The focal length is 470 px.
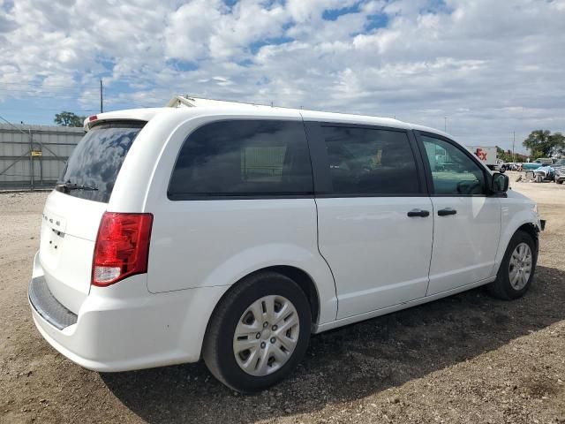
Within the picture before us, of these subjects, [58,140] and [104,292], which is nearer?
[104,292]

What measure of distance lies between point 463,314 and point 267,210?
108 inches

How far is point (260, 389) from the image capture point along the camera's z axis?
3068mm

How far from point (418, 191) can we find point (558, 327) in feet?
6.21

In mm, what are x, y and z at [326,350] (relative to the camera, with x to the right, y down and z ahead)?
(350, 1108, 3764)

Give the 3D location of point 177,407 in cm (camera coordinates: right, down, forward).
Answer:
(-65, 122, 293)

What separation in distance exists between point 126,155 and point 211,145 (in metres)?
0.50

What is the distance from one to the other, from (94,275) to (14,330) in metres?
2.08

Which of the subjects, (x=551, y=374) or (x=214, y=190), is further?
(x=551, y=374)

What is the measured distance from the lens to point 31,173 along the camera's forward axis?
19.1 metres

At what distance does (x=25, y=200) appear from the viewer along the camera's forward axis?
15.3 metres

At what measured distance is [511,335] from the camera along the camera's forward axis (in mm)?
4129

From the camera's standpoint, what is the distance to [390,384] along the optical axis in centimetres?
323

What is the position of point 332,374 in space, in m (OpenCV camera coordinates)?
(0.36, 1.16, 3.36)

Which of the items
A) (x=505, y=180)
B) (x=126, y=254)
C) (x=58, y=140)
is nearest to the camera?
(x=126, y=254)

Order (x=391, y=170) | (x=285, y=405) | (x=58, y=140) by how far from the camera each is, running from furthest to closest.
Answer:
(x=58, y=140), (x=391, y=170), (x=285, y=405)

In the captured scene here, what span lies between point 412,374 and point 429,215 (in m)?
1.28

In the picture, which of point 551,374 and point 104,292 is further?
point 551,374

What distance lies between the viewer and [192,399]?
3012 millimetres

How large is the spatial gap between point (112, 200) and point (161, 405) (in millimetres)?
1340

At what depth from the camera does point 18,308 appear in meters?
4.55

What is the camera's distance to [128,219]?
8.29ft

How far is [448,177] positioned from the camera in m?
4.33
